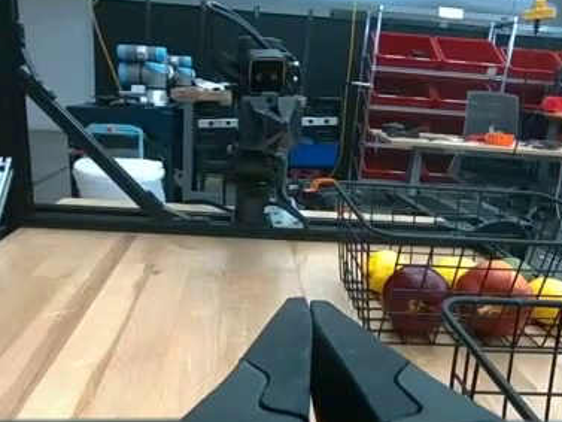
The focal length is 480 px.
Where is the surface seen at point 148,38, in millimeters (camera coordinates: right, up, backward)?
(-1072, 1386, -3908)

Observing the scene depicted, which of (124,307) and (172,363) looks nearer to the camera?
(172,363)

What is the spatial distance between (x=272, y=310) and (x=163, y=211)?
1.002 feet

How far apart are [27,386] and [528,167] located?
3771mm

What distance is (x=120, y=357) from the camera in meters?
0.419

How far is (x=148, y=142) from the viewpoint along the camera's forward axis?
2671 mm

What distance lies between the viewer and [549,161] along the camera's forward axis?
353.4cm

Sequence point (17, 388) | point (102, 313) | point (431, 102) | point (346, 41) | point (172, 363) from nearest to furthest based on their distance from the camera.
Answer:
point (17, 388) → point (172, 363) → point (102, 313) → point (431, 102) → point (346, 41)

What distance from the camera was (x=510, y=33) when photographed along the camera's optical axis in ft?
13.520

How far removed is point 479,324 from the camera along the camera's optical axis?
0.485 m

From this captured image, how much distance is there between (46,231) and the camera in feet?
2.351

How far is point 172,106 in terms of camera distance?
8.690ft

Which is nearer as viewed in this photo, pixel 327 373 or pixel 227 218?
pixel 327 373

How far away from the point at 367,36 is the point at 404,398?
426.3 cm

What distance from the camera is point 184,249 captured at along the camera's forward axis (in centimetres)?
69.1

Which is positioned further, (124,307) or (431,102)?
(431,102)

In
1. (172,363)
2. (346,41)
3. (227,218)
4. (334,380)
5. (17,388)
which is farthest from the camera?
(346,41)

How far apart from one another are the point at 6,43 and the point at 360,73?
146.51 inches

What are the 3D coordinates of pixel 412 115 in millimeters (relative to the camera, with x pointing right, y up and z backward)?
(993, 721, -3740)

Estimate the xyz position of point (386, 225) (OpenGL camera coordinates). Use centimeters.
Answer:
(17.9, -2.6, -82.5)

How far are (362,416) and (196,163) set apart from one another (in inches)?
109.44

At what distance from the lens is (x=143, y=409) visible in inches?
13.98

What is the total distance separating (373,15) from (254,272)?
12.787 feet
